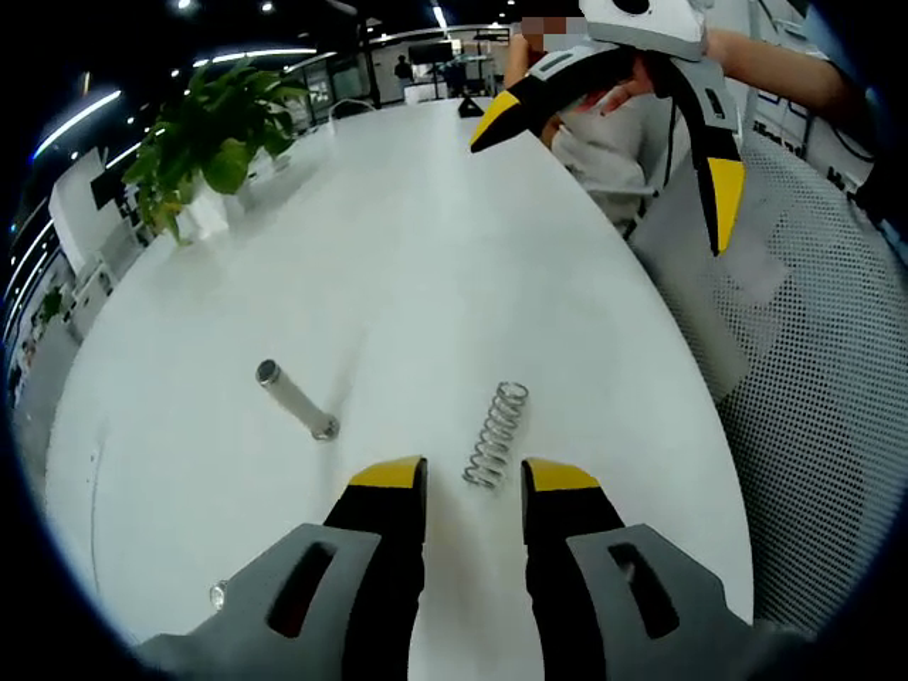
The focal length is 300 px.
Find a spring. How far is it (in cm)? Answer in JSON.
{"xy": [495, 433], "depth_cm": 13.5}
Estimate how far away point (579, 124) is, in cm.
65.7
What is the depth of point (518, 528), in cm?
10.9
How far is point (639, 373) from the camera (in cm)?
15.3
